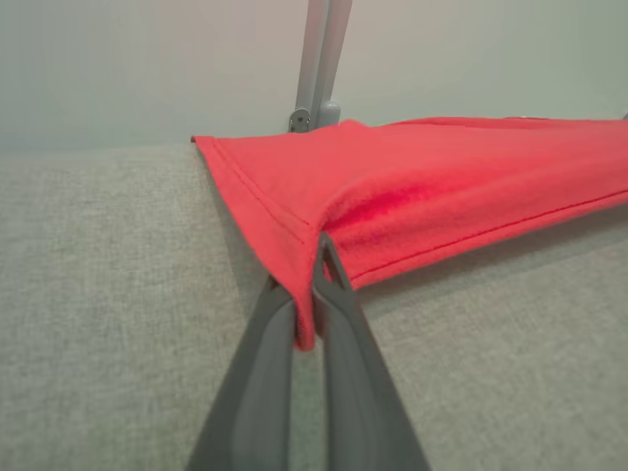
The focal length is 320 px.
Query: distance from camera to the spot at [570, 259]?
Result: 194 mm
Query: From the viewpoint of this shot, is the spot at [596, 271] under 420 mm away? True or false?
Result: True
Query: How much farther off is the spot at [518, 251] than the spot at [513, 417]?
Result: 67 mm
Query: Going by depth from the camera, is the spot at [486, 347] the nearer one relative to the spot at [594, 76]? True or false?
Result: True
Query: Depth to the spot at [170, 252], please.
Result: 153 mm
